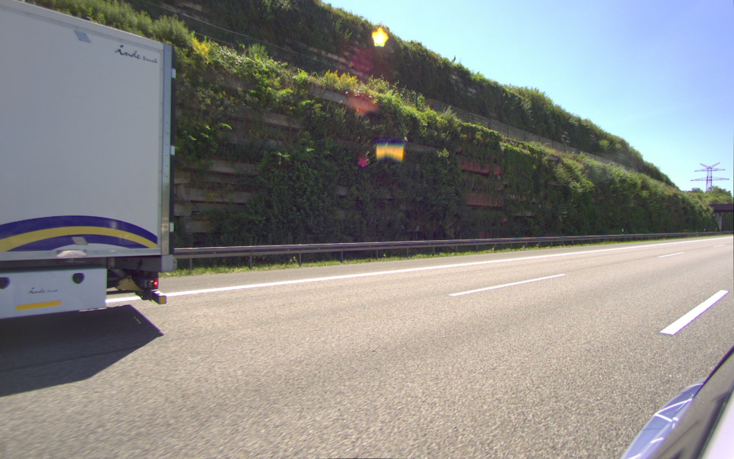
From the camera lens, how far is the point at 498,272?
1195cm

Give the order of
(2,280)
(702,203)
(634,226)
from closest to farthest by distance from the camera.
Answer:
(2,280) < (634,226) < (702,203)

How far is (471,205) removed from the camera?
25143mm

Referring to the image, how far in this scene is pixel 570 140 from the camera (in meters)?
53.6

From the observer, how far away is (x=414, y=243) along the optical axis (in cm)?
1812

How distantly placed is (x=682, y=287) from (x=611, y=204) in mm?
42303

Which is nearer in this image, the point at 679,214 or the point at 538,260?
the point at 538,260

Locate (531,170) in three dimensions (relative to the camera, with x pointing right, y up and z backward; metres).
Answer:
(14.95, 4.67, -33.50)

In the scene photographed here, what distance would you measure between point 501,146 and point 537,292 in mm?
24533

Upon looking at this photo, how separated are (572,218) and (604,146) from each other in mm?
30164

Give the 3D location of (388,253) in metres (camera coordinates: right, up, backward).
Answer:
(1.38, -1.39, -19.50)

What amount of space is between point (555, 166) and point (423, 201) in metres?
20.2

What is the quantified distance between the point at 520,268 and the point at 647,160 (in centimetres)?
8546

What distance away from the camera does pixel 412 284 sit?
934 cm

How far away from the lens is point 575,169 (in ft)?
129

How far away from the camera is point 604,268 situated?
43.0ft

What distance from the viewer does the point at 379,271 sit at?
12.6m

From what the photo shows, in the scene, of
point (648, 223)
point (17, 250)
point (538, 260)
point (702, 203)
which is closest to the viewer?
point (17, 250)

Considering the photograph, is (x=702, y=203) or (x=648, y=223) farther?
(x=702, y=203)

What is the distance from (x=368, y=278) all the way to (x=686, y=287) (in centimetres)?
770

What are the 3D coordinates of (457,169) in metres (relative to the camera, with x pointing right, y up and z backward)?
(6.42, 3.63, -25.61)

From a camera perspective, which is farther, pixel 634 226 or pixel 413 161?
pixel 634 226

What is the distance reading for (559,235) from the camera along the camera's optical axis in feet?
93.0
